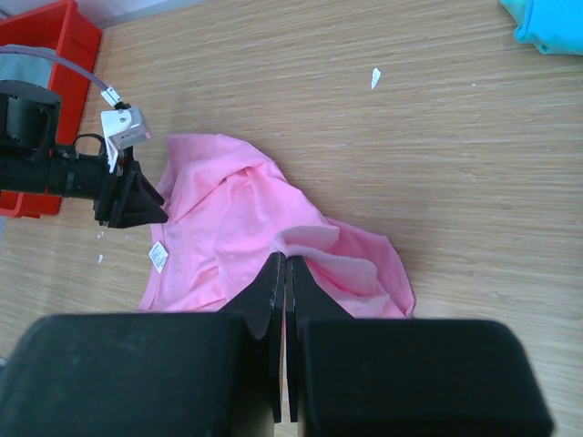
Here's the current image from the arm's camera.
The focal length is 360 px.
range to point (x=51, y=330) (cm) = 3.4
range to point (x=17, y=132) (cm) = 36.3
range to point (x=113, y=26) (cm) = 73.6
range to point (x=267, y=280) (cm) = 10.7
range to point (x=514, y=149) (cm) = 37.0
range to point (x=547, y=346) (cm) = 32.8
